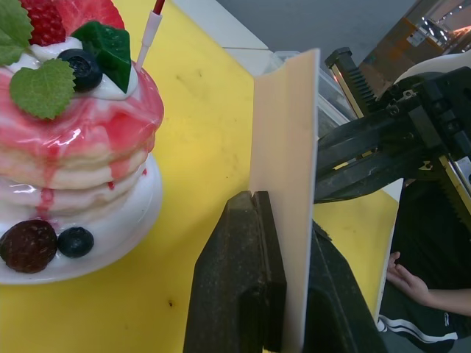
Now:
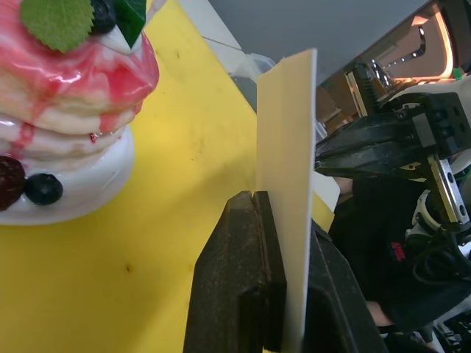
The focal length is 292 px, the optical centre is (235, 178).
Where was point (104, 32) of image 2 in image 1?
[94, 86]
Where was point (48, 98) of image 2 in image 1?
[53, 163]
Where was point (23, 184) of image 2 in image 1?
[54, 243]
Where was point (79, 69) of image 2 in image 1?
[74, 129]
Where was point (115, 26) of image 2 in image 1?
[104, 77]
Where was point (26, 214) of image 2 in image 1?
[65, 268]
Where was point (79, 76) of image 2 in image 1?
[75, 136]
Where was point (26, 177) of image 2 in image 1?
[57, 234]
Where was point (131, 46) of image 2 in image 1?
[125, 91]
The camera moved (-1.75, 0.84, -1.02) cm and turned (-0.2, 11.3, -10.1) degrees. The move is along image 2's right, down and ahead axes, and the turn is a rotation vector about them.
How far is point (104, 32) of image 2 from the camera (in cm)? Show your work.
In image 1: (94, 86)
Lens distortion: small
Corrected for the turn = (94, 86) rotated by (0.2, -11.3, 10.1) degrees = (36, 42)
Parallax in x = 36 - 104 = -68 px
Pixels from centre = 36 - 235 = -199 px
Depth = (focal length × move right - pixels from centre × move ahead) / parallax = (292 × (-1.75) - (-199) × (-1.02)) / (-68) = (-511 - 202.98) / (-68) = -713.98 / (-68) = 10.5 cm
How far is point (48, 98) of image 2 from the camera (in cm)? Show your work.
In image 1: (53, 163)
Lens distortion: small
Corrected for the turn = (53, 163) rotated by (0.2, -11.3, 10.1) degrees = (-32, 117)
Parallax in x = -32 - 48 = -80 px
Pixels from centre = -32 - 235 = -267 px
Depth = (focal length × move right - pixels from centre × move ahead) / parallax = (292 × (-1.75) - (-267) × (-1.02)) / (-80) = (-511 - 272.34) / (-80) = -783.34 / (-80) = 9.8 cm
